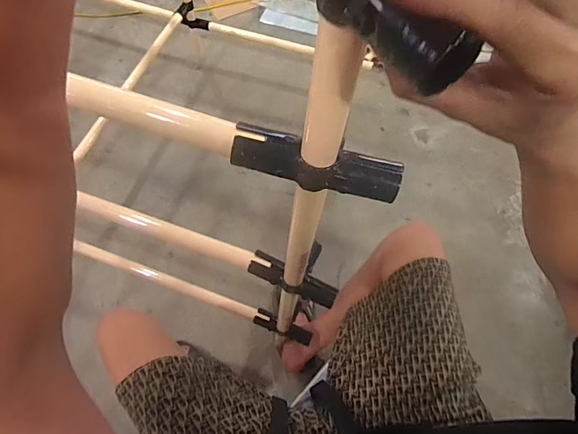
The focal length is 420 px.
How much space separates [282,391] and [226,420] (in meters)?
0.51

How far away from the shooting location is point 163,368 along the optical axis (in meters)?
0.60

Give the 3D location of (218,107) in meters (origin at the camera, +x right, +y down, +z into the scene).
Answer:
(-0.240, -0.372, 1.415)

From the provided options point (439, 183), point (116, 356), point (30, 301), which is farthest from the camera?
point (439, 183)

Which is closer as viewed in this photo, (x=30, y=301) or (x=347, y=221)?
(x=30, y=301)

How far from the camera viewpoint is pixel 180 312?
1099mm

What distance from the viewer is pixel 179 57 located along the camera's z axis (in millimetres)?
1444

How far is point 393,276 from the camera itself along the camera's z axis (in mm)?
728

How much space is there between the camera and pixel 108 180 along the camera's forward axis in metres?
1.27

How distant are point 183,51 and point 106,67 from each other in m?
0.27

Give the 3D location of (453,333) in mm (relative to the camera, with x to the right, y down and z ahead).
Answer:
(250, 176, 650)

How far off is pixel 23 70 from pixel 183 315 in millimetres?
1070

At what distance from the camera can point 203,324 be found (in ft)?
3.65

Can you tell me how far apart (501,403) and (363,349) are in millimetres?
617

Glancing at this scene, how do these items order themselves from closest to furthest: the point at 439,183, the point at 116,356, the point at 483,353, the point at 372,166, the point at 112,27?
1. the point at 372,166
2. the point at 116,356
3. the point at 483,353
4. the point at 439,183
5. the point at 112,27

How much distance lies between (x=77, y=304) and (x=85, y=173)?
1.331ft

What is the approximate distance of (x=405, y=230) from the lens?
2.444 ft

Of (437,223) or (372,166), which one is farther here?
(437,223)

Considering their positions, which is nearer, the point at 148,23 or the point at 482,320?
the point at 482,320

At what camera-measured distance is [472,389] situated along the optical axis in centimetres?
63.2

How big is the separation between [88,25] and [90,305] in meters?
1.10

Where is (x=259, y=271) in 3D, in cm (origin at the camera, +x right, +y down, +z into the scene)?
(-4.3, 7.8, 61.1)

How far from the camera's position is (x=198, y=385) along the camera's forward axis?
23.71 inches
